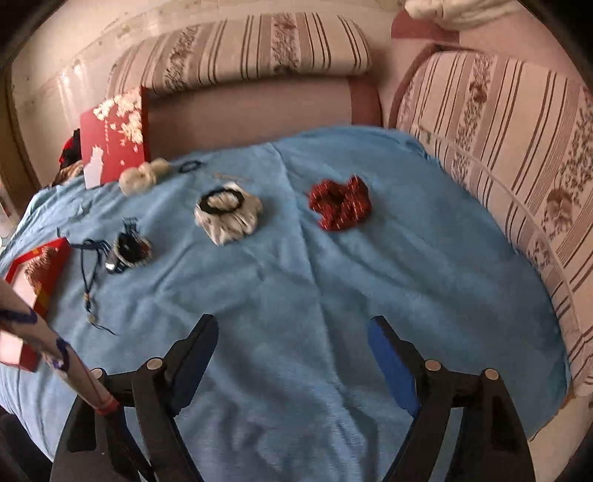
Depth of the point at x=133, y=169 from the viewer?
(A) 8.7 inches
(B) 14.6 inches
(C) 24.5 inches
(D) 41.0 inches
-> B
How much farther from the camera is the point at x=191, y=178 than the point at x=194, y=430?
(A) 6.8 inches
(B) 14.7 inches
(C) 21.6 inches
(D) 10.0 inches
-> D
What depth does the camera see the point at x=235, y=240 at?
(A) 11.1 inches
(B) 20.9 inches
-> A
